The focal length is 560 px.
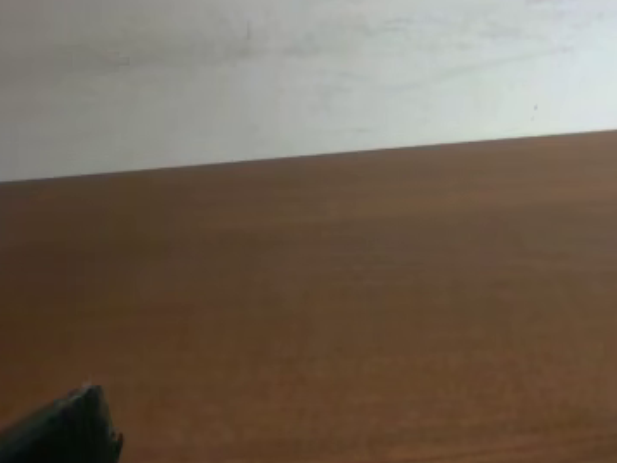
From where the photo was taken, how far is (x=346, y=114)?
61.2 centimetres

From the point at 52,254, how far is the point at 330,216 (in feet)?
0.823

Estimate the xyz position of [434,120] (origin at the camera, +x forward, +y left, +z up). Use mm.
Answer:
(601, -139, 123)

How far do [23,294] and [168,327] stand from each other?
0.149 metres

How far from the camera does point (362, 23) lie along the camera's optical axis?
0.559m

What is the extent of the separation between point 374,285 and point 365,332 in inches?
2.04

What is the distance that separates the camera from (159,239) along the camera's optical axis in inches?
20.88

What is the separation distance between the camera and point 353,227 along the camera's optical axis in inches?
19.33

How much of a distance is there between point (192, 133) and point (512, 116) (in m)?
0.355

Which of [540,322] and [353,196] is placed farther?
[353,196]

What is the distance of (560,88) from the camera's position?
22.17 inches

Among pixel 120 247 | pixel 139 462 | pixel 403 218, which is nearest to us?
pixel 139 462

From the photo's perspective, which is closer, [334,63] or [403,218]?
[403,218]

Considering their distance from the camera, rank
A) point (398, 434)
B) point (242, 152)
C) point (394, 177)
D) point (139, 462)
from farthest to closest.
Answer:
point (242, 152), point (394, 177), point (139, 462), point (398, 434)

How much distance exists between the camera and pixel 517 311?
1.182 ft

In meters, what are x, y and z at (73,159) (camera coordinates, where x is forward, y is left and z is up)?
(0.686, 0.267, 0.083)

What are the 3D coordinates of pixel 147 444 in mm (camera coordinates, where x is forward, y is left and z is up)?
(325, 86, -117)

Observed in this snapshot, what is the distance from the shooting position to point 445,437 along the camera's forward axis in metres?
0.289

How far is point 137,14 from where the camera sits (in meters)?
0.588

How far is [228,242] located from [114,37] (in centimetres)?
26.7

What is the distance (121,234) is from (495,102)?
39.9 cm

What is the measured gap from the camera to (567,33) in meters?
0.533

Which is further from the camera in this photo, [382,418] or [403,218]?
[403,218]
